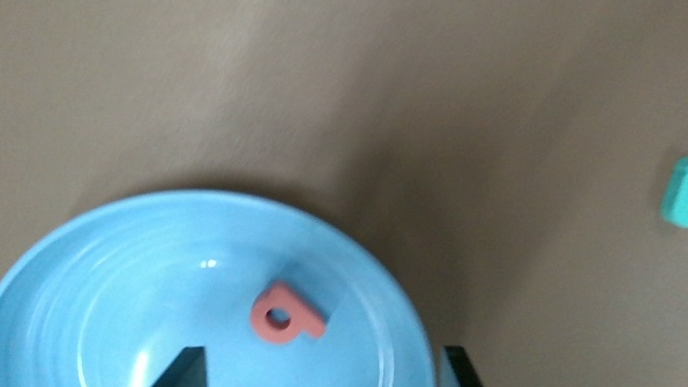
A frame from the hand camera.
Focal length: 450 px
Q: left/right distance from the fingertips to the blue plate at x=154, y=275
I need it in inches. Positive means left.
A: 3.1
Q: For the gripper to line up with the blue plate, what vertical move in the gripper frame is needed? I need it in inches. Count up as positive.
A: 0.8
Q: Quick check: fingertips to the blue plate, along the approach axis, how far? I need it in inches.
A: 1.5
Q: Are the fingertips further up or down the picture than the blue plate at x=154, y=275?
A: down
